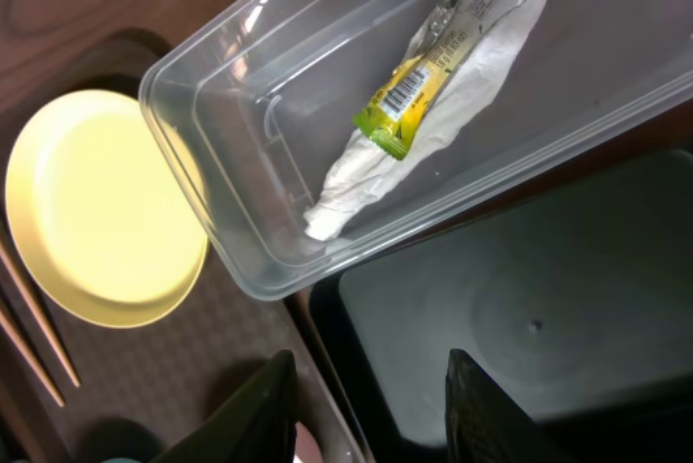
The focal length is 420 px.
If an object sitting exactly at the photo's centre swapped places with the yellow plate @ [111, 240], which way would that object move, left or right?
Left

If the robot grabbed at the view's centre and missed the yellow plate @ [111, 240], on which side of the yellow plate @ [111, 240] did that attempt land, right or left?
Right

